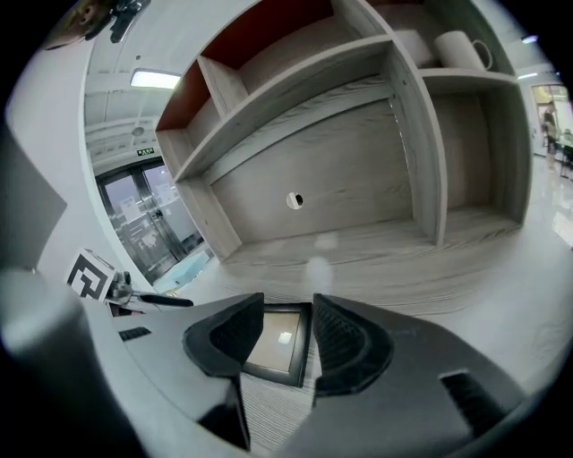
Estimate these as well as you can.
Is it the surface at (352, 271) or the surface at (267, 199) that's farther from the camera?
Answer: Probably the surface at (267, 199).
Is it the surface at (393, 228) or the surface at (229, 313) that's farther from the camera?
Answer: Probably the surface at (393, 228).
Is it the surface at (351, 280) or the surface at (386, 164) that's farther from the camera?
Answer: Probably the surface at (386, 164).
So is the surface at (393, 232) further from the camera than 100 mm, would you say?
Answer: Yes.
